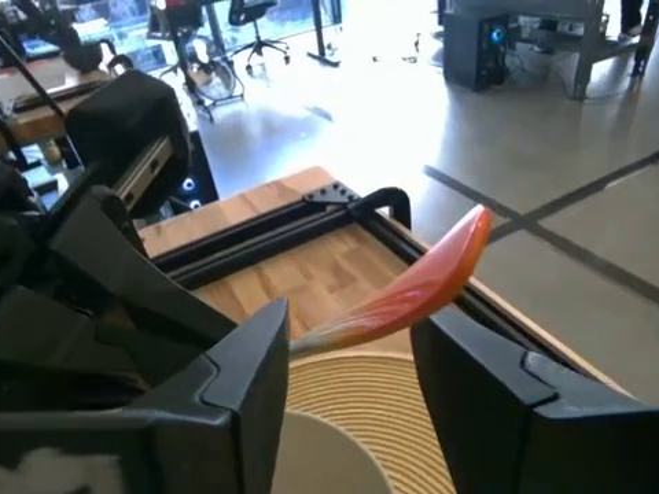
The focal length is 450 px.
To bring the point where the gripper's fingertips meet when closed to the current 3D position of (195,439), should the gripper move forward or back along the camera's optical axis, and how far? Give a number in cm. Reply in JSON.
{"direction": "back", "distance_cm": 6.7}

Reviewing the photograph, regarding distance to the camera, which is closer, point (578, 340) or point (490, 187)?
point (578, 340)

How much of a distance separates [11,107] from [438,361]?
1600mm

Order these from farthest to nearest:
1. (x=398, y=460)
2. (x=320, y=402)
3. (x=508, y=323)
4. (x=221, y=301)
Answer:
(x=221, y=301)
(x=508, y=323)
(x=320, y=402)
(x=398, y=460)

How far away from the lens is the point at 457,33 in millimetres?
3333

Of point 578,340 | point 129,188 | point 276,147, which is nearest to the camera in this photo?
point 129,188

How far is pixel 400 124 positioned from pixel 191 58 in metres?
2.116

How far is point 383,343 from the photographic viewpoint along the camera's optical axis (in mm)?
428

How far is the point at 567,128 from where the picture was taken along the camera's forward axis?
2.734m

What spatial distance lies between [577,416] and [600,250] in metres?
2.064

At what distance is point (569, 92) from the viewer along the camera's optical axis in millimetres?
3168

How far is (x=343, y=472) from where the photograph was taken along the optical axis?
0.276 m

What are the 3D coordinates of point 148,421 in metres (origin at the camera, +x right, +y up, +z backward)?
(-0.014, -0.013, -0.034)

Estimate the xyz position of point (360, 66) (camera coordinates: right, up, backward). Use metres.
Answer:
(0.303, 1.775, -4.373)

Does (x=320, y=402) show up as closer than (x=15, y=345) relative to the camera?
No

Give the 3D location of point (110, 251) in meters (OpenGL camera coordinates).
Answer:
(-0.069, -0.002, -0.138)

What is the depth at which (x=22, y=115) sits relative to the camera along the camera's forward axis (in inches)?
49.36

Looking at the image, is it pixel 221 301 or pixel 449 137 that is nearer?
pixel 221 301

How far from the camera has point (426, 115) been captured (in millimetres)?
3178

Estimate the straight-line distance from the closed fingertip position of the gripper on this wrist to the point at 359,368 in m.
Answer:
0.310

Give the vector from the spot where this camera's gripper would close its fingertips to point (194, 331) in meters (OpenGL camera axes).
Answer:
(-0.049, -0.007, -0.024)

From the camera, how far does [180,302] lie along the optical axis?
138 millimetres

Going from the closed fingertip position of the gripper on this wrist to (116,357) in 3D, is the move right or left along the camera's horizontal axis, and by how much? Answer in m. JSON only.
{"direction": "left", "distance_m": 0.070}

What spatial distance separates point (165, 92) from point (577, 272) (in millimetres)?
1884

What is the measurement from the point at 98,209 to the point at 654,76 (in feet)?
13.306

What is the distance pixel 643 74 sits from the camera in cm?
323.6

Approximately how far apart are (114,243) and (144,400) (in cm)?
9.3
